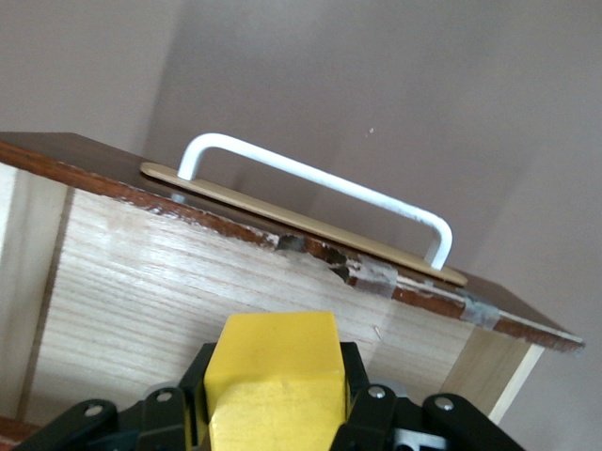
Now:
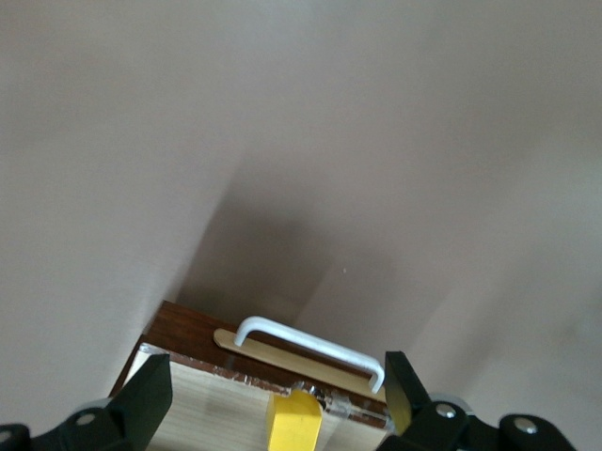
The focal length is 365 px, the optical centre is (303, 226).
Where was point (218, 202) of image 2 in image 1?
[174, 26]
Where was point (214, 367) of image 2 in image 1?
[128, 189]
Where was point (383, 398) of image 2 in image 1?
[453, 277]
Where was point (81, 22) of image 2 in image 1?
out of view
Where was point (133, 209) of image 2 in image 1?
[50, 44]
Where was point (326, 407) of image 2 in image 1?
[350, 275]
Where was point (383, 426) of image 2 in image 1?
[460, 312]
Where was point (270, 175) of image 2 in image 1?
out of view
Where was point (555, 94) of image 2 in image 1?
out of view
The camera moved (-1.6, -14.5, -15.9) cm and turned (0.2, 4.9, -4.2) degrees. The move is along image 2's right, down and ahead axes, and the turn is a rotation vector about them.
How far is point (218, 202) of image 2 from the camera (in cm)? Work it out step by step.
Match in image 1: (174, 26)
Lens distortion: small
Corrected for the turn = (174, 26) rotated by (-0.2, -4.9, 4.2) degrees = (154, 11)
Disparity in y = 11 - 202 = -191 px
Pixels from centre = 11 - 226 = -215 px
Depth = (focal length · move down - pixels from centre · move ahead) / disparity = (365 · (-14.5) - (-215) · (-15.9)) / (-191) = (-5292.5 - 3418.5) / (-191) = -8711 / (-191) = 45.6 cm
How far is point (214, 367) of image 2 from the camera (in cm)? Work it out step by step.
Match in image 1: (128, 189)
Lens distortion: small
Corrected for the turn = (128, 189) rotated by (-0.2, -4.9, 4.2) degrees = (91, 174)
Disparity in y = 174 - 367 = -193 px
Pixels from centre = 174 - 226 = -52 px
Depth = (focal length · move down - pixels from centre · move ahead) / disparity = (365 · (-14.5) - (-52) · (-15.9)) / (-193) = (-5292.5 - 826.8) / (-193) = -6119.3 / (-193) = 31.7 cm
